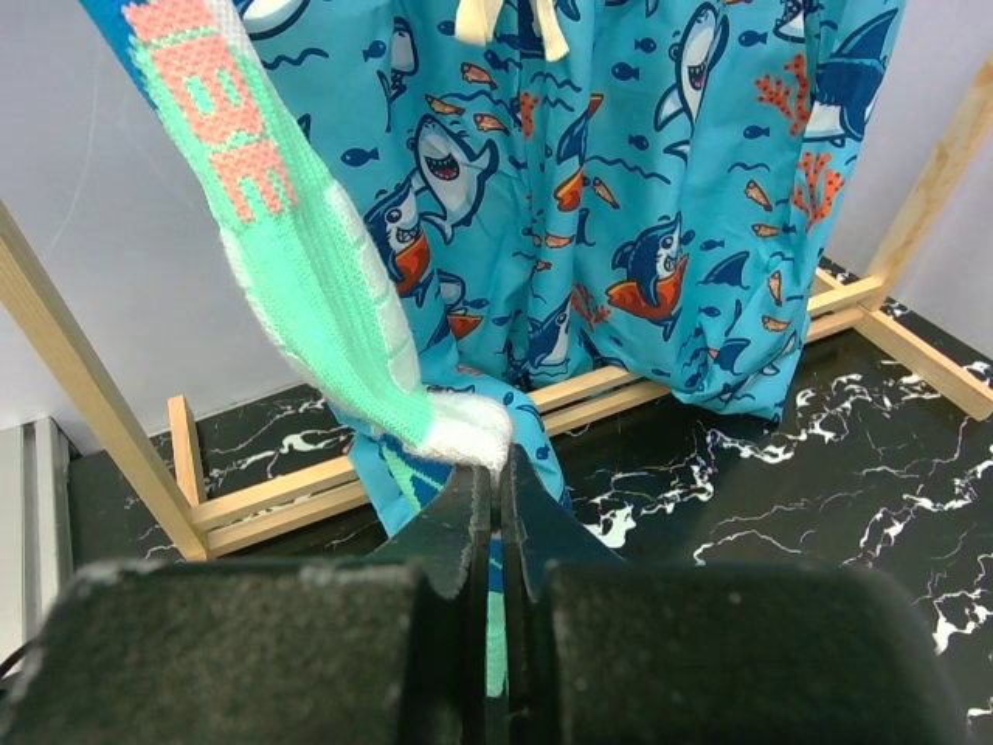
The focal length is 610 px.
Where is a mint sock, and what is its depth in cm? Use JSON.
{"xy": [318, 295], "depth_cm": 11.4}
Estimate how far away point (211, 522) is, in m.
0.364
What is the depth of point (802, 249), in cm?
35.6
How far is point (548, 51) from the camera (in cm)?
28.8
